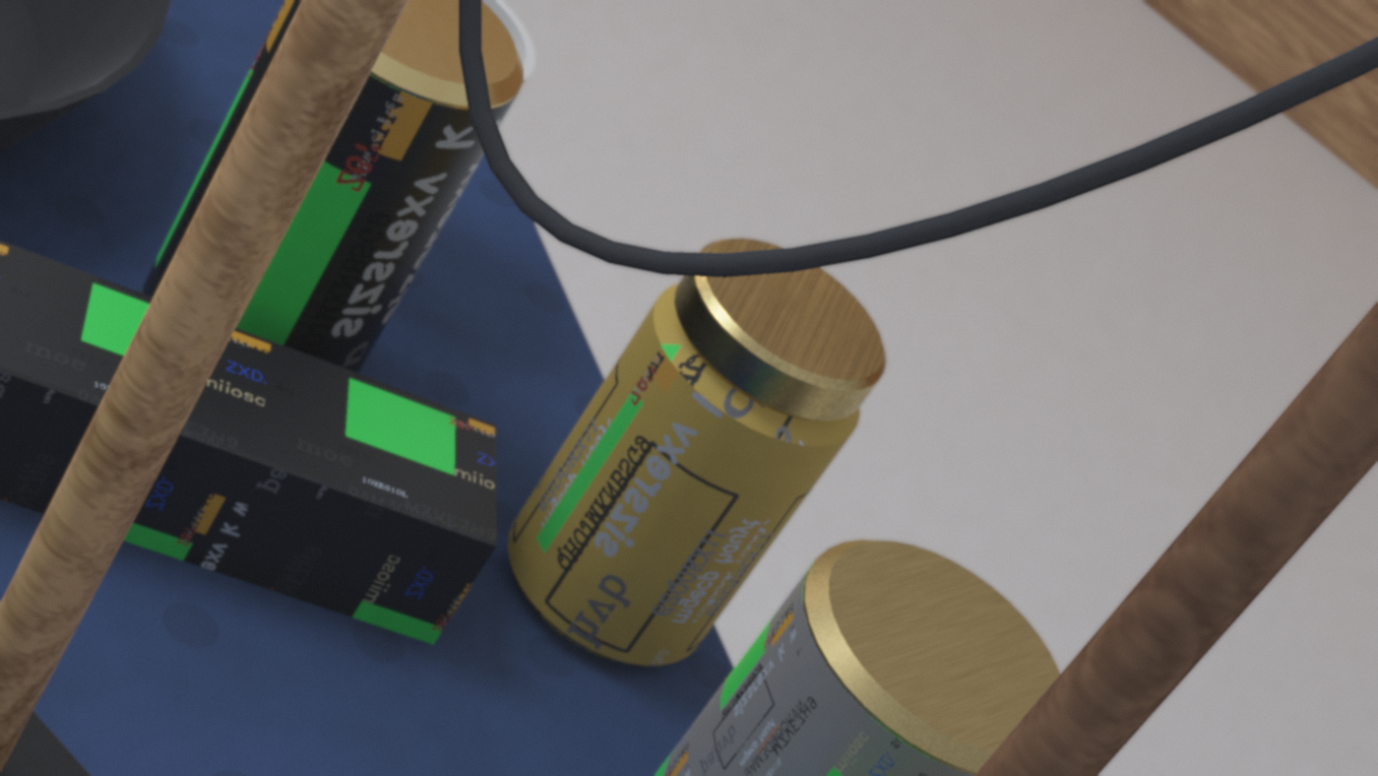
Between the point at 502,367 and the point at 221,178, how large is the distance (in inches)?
13.34

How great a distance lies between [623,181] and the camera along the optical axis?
7.309 feet

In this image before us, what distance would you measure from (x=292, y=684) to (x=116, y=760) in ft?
0.196

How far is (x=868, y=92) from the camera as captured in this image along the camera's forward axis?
8.631 ft

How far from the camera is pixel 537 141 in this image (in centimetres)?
220.5

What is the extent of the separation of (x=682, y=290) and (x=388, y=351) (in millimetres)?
137

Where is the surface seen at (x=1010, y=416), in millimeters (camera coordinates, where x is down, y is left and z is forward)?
(25, -291, 2262)

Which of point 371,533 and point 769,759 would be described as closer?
point 769,759

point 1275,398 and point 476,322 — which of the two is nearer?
point 476,322

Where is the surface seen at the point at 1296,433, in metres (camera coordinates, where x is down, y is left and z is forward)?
(0.006, -0.085, 0.349)

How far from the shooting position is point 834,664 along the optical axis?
568 mm

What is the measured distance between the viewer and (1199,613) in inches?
14.31

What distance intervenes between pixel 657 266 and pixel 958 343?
6.319ft

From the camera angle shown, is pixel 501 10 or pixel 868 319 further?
pixel 501 10

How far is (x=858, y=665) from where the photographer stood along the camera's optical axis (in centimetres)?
56.7

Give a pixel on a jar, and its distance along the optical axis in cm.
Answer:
[694,457], 65.5 cm

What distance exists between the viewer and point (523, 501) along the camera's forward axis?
0.738 m

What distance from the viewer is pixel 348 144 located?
64.9 centimetres
